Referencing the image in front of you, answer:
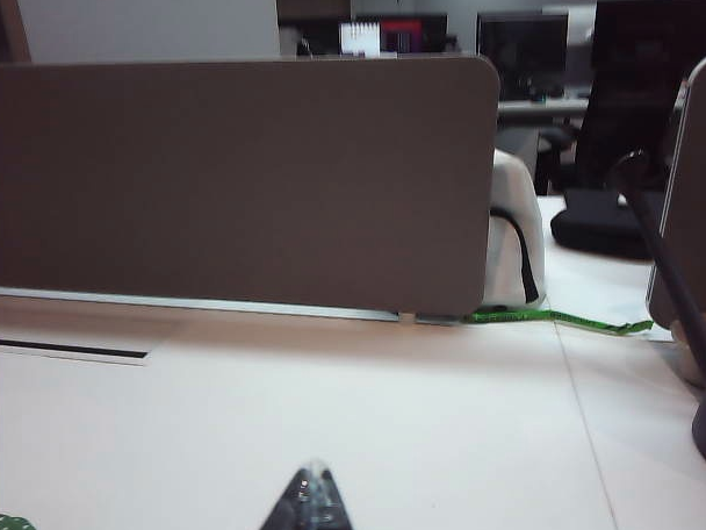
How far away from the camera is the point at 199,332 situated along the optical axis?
73.9 cm

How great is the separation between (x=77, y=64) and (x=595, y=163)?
3.149m

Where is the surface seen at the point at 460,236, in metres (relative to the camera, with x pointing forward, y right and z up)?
(0.674, 0.138, 0.037)

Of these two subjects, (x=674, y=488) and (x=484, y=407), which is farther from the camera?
(x=484, y=407)

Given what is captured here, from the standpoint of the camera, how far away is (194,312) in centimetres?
79.7

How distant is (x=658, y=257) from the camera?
1.910ft

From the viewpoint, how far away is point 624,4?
119.30 inches

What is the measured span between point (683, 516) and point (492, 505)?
6.04 inches

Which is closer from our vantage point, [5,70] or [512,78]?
[5,70]

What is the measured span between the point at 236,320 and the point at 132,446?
0.267 meters

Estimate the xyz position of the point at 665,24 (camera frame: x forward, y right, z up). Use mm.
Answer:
(2904, 1738, 1332)

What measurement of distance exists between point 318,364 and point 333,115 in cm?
30.6

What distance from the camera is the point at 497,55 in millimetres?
4456

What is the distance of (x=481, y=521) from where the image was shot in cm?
43.1

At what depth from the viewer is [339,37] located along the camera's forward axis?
4596 mm

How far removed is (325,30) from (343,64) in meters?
4.383

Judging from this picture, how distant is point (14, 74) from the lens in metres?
0.701

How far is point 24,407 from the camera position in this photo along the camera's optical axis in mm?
590

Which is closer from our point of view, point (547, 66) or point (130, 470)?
point (130, 470)

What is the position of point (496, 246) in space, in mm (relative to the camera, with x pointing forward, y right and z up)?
(740, 202, 25)

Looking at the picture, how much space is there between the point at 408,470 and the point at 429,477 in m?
0.020

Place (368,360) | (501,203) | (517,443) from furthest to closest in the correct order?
(501,203)
(368,360)
(517,443)

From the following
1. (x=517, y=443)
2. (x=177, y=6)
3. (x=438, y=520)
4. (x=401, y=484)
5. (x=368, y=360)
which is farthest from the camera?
(x=177, y=6)
